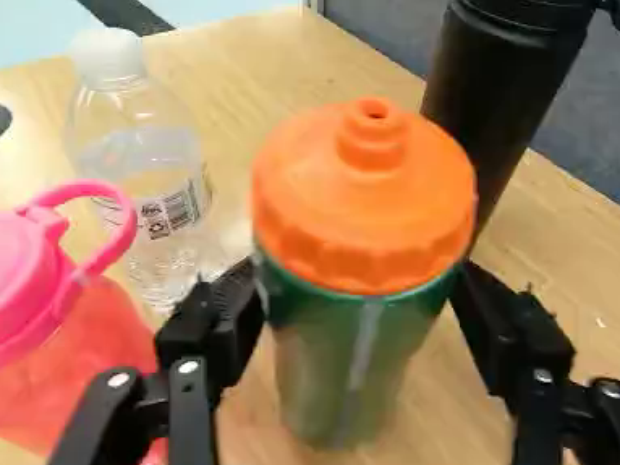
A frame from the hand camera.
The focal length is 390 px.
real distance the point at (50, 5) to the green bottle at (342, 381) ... 3.005 m
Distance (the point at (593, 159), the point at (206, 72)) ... 0.492 m
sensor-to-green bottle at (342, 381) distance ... 0.154 m
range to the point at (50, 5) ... 2.340 m
